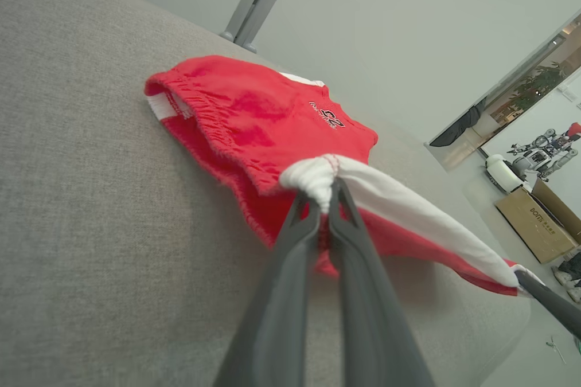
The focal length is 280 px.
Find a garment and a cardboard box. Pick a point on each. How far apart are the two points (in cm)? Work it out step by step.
Garment: pixel (260, 125), depth ≈ 21.9 cm
Cardboard box: pixel (548, 225), depth ≈ 232.4 cm
Difference in the image plane ≈ 208.6 cm
Depth difference = 232.4 - 21.9 = 210.5 cm
Distance = √(difference in the image plane² + depth difference²) = √(208.6² + 210.5²) = 296.4 cm
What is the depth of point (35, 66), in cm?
17.0
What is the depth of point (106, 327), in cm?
12.0
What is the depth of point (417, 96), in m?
1.135
